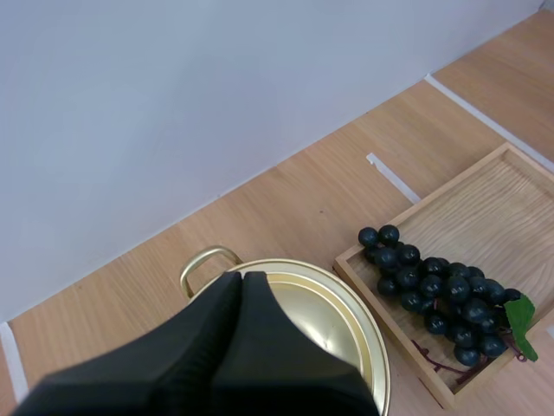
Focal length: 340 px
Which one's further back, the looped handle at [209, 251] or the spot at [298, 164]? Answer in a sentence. The spot at [298, 164] is the farther one.
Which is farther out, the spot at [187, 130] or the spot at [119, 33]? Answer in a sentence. I'd go with the spot at [187, 130].
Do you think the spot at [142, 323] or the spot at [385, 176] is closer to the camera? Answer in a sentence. I'd say the spot at [142, 323].
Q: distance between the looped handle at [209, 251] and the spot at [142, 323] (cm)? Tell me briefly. Just about 13.3cm.
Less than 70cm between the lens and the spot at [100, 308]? Yes.
